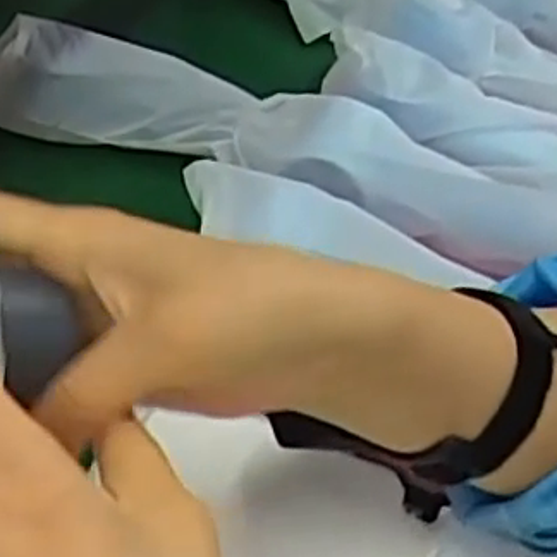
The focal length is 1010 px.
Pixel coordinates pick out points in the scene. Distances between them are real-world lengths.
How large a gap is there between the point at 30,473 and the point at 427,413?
172mm

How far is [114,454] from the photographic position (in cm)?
28.6

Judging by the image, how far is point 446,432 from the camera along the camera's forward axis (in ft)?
1.241

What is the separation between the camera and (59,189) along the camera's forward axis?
65.0 cm

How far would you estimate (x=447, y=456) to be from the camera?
38.8 centimetres

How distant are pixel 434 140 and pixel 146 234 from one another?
30.4cm

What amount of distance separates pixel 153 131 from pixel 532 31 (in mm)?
268

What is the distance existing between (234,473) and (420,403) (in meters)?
0.114

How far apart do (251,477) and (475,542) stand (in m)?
0.099

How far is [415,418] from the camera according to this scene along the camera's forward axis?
370 millimetres

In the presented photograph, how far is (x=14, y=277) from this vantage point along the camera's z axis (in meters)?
0.311

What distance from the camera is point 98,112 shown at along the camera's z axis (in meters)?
0.617

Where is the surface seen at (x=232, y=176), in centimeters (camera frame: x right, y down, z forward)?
(-2.4, -5.3, 52.2)

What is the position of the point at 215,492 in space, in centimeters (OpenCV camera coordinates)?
(-2.7, 9.1, 44.1)

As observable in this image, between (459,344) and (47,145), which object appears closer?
(459,344)

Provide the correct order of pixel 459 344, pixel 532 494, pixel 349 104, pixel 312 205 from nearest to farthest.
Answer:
pixel 459 344
pixel 532 494
pixel 312 205
pixel 349 104

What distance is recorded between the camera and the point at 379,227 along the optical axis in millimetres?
510

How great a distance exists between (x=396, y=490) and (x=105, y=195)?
30.1 centimetres

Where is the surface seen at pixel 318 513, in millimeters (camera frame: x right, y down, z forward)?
(17, 100, 443)

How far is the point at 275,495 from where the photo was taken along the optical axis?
44.4cm

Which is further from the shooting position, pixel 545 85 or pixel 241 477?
pixel 545 85

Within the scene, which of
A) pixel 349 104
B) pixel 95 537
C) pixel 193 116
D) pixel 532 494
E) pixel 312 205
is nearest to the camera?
pixel 95 537

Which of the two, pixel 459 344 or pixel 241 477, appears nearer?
pixel 459 344
